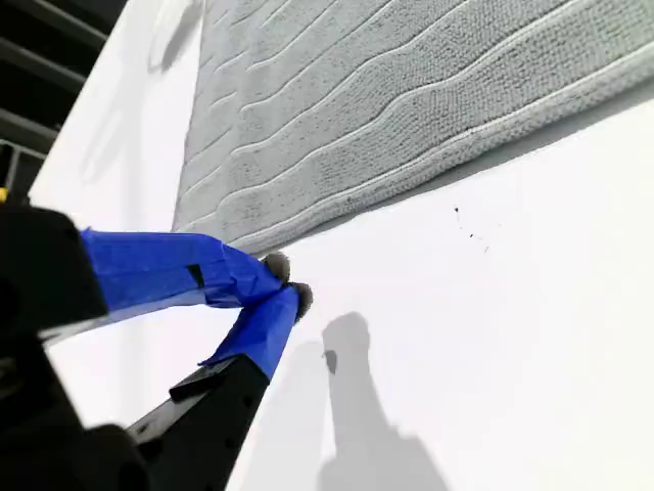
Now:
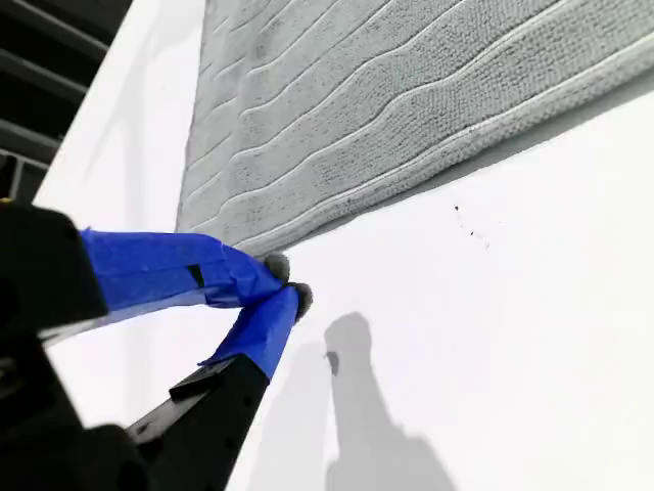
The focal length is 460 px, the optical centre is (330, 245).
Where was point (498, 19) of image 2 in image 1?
[502, 21]
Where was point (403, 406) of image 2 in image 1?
[400, 407]
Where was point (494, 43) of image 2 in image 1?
[497, 45]
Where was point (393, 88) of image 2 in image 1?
[395, 87]
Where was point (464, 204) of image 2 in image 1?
[464, 205]
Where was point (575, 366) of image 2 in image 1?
[572, 371]
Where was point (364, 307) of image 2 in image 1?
[362, 307]
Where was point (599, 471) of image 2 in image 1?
[594, 475]
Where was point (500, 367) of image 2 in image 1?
[497, 371]
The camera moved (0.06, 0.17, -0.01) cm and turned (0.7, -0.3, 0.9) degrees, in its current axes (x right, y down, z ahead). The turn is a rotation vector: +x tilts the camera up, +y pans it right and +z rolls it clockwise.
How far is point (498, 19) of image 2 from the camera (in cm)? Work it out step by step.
Match in image 1: (502, 21)
Lens distortion: small
Without the rotation = (502, 21) rotated by (-0.7, 0.3, -0.9) degrees = (500, 25)
Parallax in y = 25 - 19 = 6 px, too small to triangulate
Depth ≈ 12.9 cm
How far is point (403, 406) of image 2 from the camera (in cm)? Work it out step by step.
Match in image 1: (400, 407)
Lens distortion: small
Without the rotation = (400, 407) rotated by (-0.7, 0.3, -0.9) degrees = (405, 412)
Parallax in y = 412 - 406 = 6 px, too small to triangulate
Depth ≈ 12.4 cm
